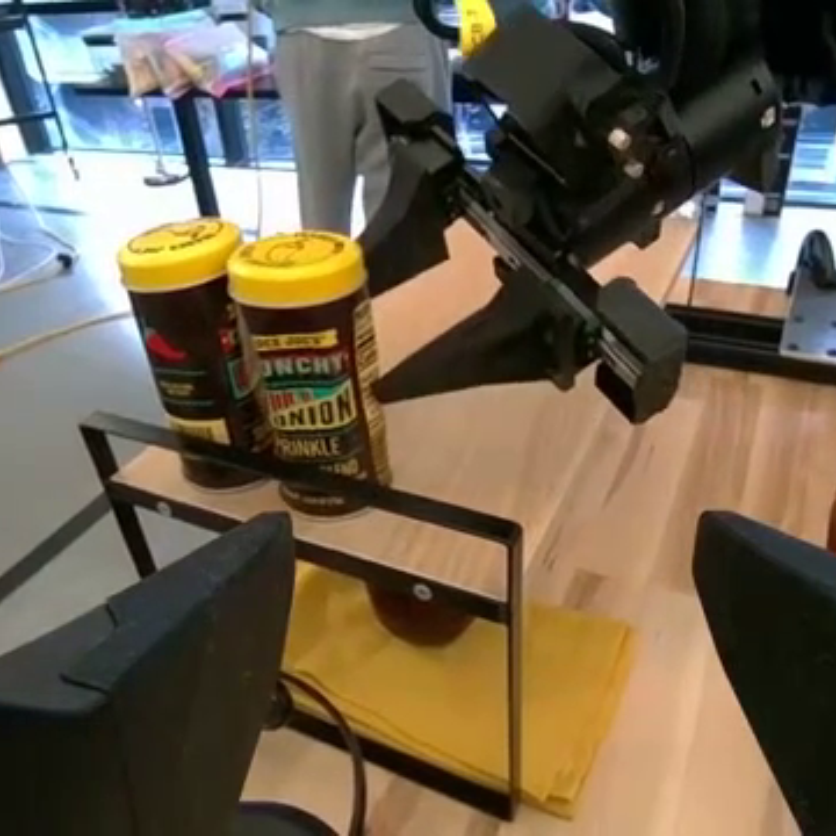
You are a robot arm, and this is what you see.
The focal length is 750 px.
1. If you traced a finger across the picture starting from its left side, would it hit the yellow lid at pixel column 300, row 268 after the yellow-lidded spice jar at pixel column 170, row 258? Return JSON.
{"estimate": "yes"}
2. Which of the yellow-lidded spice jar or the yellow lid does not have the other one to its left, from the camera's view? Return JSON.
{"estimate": "the yellow-lidded spice jar"}
